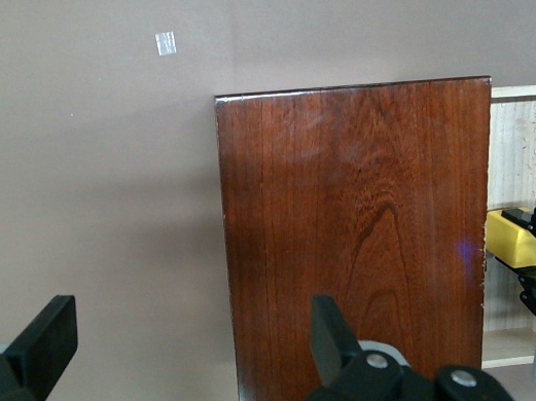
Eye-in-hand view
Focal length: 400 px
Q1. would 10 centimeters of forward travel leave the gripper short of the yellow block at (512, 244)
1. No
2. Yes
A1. 2

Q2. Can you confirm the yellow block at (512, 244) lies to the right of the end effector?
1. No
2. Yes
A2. 2

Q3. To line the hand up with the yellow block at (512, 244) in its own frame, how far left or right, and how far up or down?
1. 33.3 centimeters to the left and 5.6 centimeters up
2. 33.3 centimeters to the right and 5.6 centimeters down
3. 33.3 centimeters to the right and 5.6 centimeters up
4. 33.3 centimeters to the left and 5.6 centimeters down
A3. 2

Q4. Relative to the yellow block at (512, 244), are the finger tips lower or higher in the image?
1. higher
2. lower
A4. 2

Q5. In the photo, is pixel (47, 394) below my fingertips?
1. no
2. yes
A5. 2

